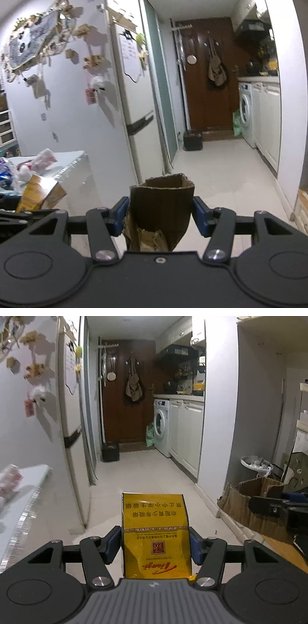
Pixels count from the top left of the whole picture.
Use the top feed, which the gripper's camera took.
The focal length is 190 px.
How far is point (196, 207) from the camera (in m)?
0.12
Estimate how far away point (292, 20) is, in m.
0.67
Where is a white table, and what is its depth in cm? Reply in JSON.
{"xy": [74, 160], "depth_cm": 53.7}
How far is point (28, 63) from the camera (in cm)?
108.5
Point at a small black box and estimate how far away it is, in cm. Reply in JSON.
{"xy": [192, 140], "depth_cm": 253.0}
